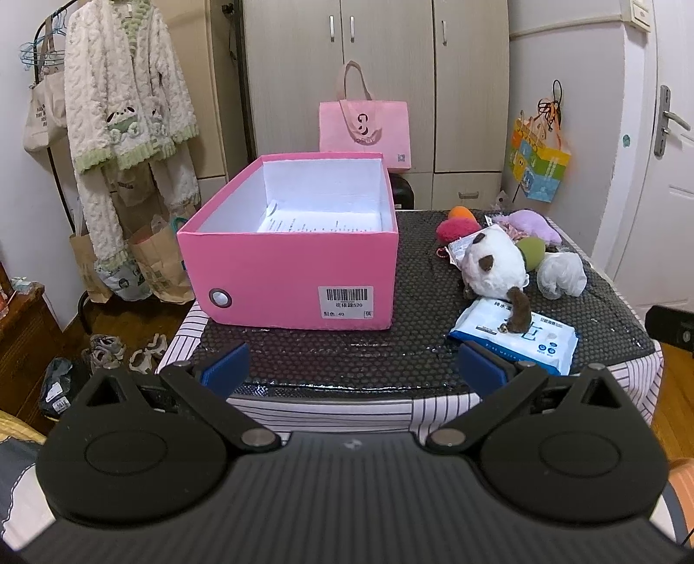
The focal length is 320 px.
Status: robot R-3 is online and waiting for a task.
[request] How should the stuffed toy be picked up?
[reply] Gently, around its soft body
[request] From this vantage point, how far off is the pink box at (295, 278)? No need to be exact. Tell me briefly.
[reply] The camera is separated from the pink box at (295, 278) by 29 centimetres.
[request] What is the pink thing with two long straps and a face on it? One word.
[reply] Bag
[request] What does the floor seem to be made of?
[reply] Brown wood
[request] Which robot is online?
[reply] Robot R-3 is online.
